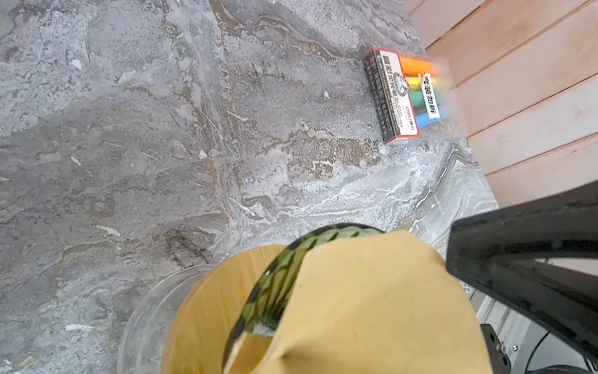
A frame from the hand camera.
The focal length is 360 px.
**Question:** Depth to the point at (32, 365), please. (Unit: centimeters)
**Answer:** About 19.5 centimeters.

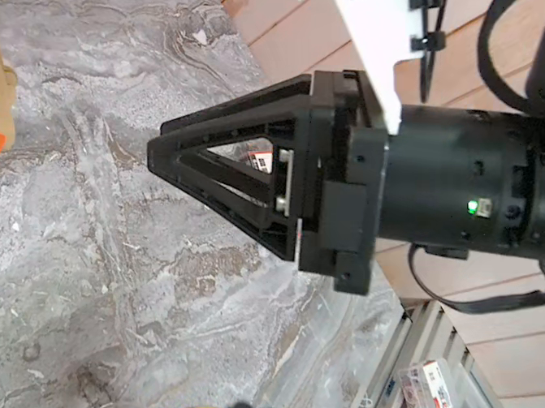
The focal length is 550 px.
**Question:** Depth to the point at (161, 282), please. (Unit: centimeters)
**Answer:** About 47.9 centimeters.

